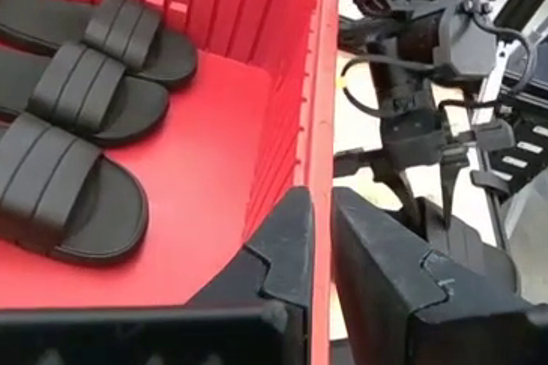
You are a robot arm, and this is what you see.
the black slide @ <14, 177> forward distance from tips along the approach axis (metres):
0.262
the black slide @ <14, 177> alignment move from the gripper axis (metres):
left by 0.229, down by 0.128
